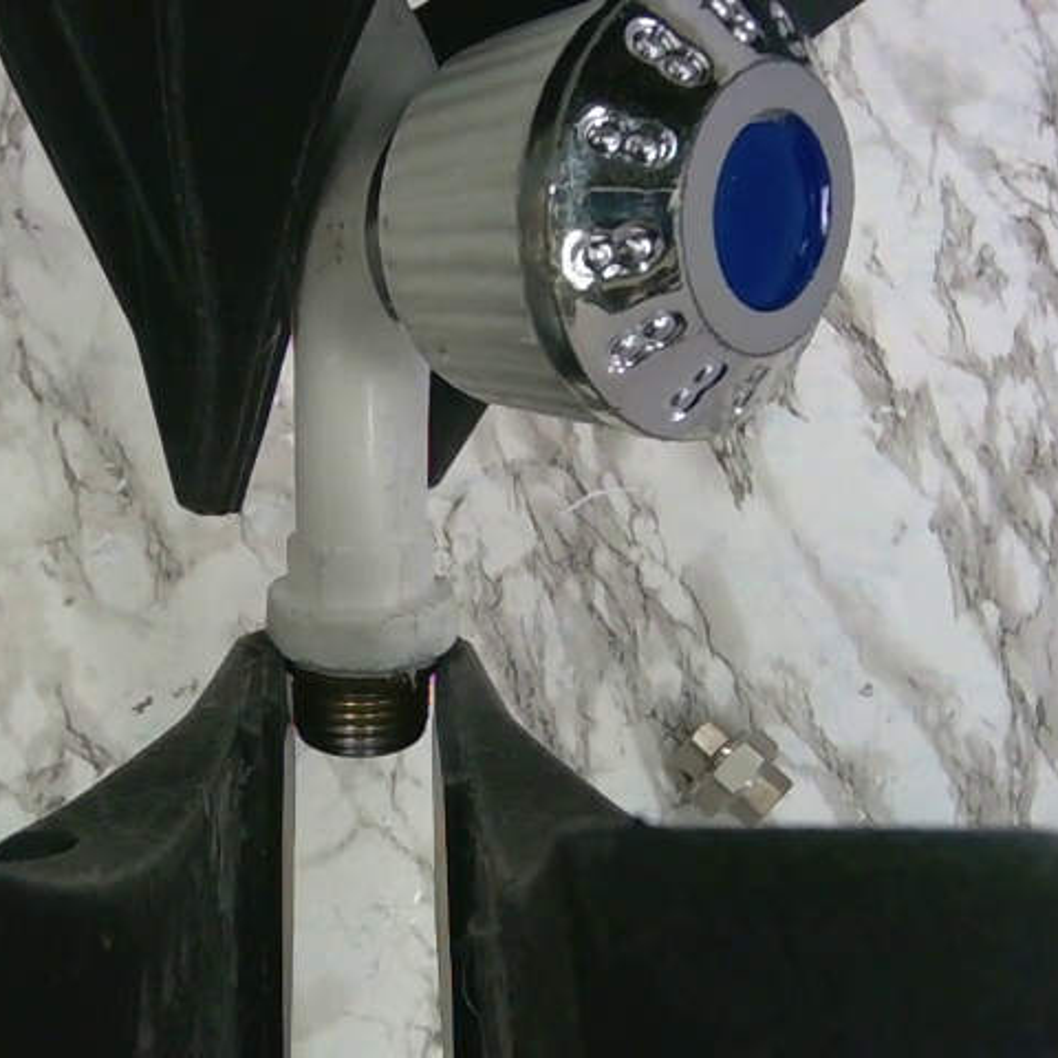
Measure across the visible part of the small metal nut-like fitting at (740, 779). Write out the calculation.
Real span ≈ 4.2 cm
Endpoints: (692, 735), (771, 808)
Span in the image = √((771 − 692)² + (808 − 735)²) = 108 px
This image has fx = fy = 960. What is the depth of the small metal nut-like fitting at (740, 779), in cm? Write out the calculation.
Depth = focal length × real span / span in the image = 960 × 4.2 / 108 = 37.3 cm
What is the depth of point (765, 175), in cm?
8.2
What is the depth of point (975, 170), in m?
0.501
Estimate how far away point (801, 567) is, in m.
0.450
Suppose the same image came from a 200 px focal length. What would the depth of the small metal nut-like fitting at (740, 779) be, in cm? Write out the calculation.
Depth = focal length × real span / span in the image = 200 × 4.2 / 108 = 7.8 cm
